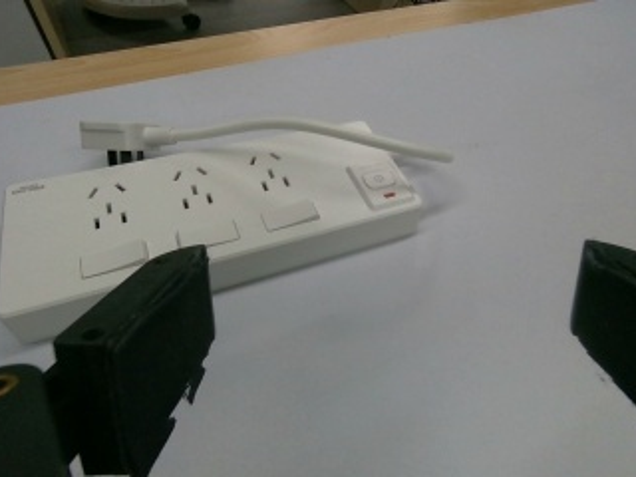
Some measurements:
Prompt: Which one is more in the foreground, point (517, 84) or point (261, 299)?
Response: point (261, 299)

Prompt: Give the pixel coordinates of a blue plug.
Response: The camera can't see the blue plug from here.

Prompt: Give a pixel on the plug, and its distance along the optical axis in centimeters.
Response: (114, 140), 26 cm

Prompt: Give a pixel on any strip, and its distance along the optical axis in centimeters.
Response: (205, 211), 23 cm

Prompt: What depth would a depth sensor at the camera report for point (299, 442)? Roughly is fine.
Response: about 19 cm

